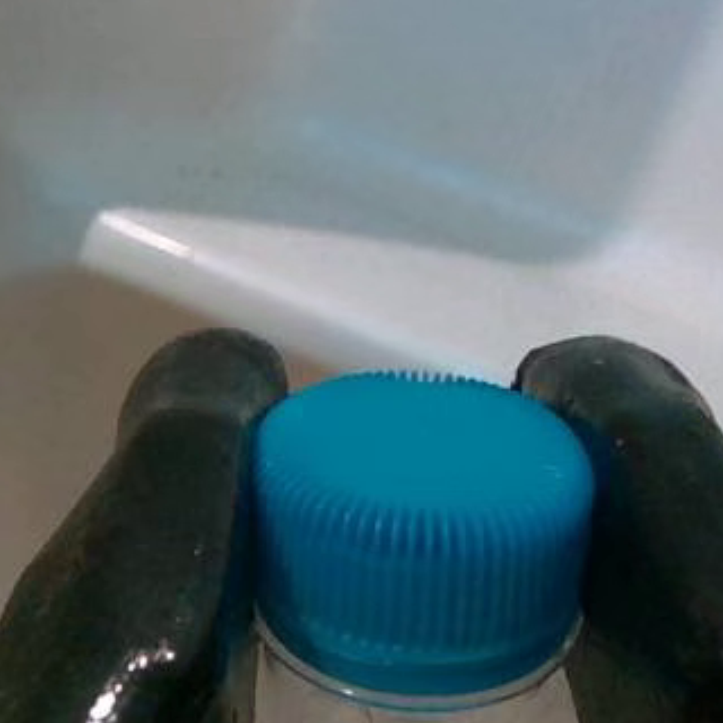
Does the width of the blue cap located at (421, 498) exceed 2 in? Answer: no
